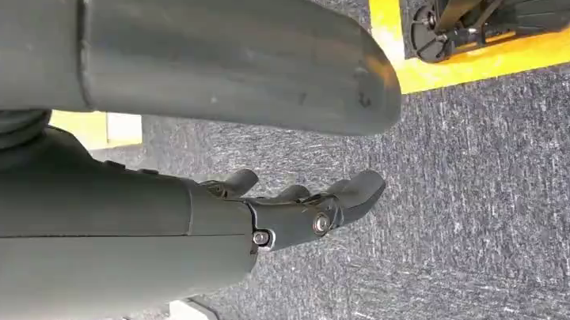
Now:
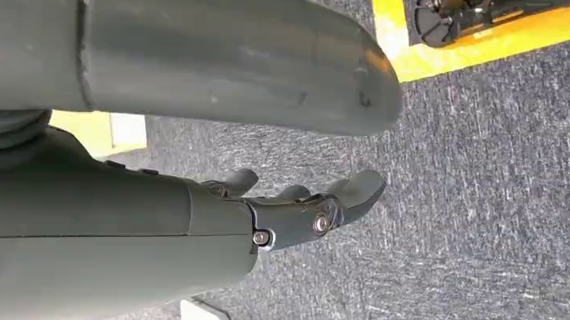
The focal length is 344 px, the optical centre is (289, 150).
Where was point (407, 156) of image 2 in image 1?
[398, 168]
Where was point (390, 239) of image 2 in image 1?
[378, 248]
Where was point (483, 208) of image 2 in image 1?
[469, 223]
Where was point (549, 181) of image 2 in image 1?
[533, 199]
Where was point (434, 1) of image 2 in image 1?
[429, 19]
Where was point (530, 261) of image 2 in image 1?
[512, 277]
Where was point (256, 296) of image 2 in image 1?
[244, 297]
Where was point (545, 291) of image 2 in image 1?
[525, 305]
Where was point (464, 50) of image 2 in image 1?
[457, 67]
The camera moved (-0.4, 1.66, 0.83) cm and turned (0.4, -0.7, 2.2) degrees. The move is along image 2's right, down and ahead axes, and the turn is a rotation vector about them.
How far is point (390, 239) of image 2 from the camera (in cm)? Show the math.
Same point in image 1: (378, 248)
Lens distortion: small
With the camera's turn undone = (378, 248) rotated by (-0.4, 0.7, -2.2) degrees = (386, 247)
Disparity in y = 247 − 239 = 8 px, too small to triangulate
Estimated depth ≈ 61.0 cm
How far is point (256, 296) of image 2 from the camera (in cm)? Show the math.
Same point in image 1: (244, 297)
Lens distortion: small
With the camera's turn undone = (244, 297) rotated by (-0.4, 0.7, -2.2) degrees = (254, 301)
Disparity in y = 301 − 296 = 5 px, too small to triangulate
Estimated depth ≈ 86.4 cm
